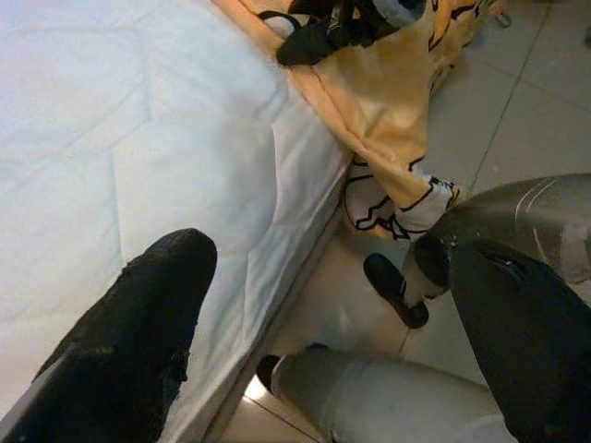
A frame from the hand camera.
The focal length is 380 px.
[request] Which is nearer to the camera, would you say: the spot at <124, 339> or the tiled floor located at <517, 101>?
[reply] spot at <124, 339>
